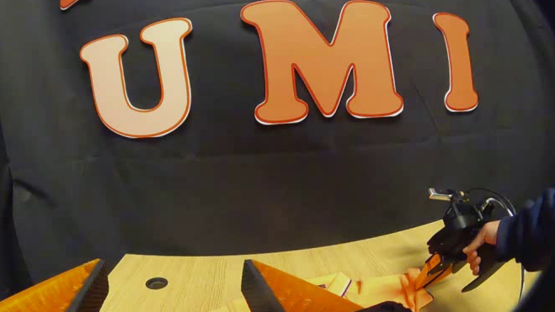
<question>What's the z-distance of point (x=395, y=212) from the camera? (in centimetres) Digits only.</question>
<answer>74.8</answer>
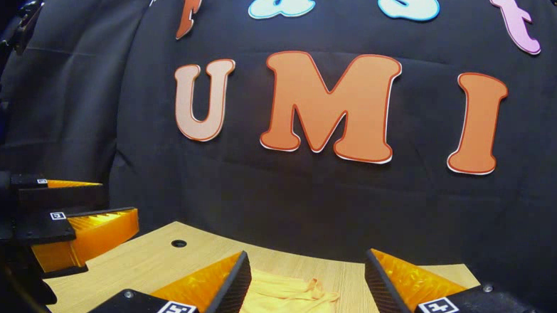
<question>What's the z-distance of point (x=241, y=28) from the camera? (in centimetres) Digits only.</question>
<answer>60.8</answer>
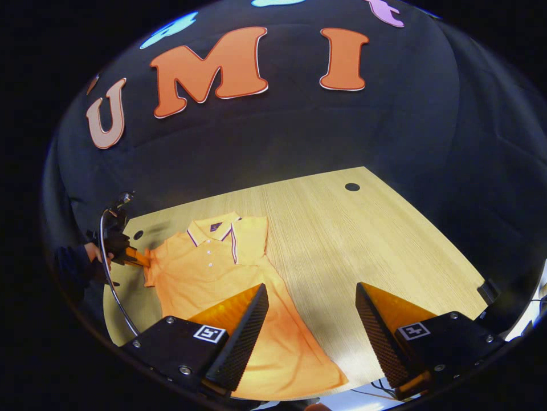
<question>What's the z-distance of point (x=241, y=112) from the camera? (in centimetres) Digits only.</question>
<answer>46.3</answer>
